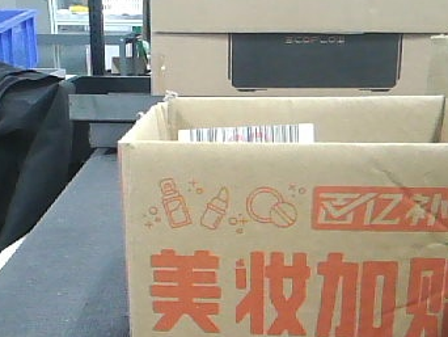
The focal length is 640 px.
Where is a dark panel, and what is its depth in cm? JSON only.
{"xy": [316, 62], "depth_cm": 87.0}
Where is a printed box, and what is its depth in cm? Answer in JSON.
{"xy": [320, 258], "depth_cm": 32.8}
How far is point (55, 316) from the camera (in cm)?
47.9
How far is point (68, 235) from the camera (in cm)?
63.4
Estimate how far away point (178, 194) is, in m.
0.323
